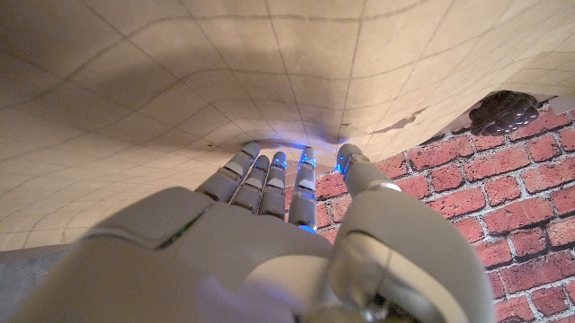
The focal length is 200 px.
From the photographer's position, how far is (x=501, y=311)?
50.6 centimetres

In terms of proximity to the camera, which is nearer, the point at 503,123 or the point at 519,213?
the point at 503,123

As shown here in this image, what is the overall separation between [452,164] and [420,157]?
0.089 m

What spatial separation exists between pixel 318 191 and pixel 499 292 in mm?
514

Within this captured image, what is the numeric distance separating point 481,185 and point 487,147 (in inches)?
4.09

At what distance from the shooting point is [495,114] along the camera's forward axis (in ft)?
0.978

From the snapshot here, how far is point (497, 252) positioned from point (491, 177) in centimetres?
18.5

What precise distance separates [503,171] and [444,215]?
204mm

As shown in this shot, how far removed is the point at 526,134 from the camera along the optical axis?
1.866 feet

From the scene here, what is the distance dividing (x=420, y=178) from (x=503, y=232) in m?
0.244

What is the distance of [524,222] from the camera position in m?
0.533

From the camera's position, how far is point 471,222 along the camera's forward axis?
21.21 inches

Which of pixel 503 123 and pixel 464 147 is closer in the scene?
pixel 503 123

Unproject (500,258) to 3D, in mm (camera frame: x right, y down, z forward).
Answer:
(548, 219, 522)

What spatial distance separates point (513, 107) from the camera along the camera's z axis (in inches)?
11.35

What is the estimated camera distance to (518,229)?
0.532 m

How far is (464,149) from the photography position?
0.569 m

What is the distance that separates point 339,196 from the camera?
56.8cm

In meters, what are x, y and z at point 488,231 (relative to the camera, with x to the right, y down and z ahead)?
(0.526, 0.155, 0.534)

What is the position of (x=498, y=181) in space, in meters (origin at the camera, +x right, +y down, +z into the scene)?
(0.571, 0.034, 0.551)
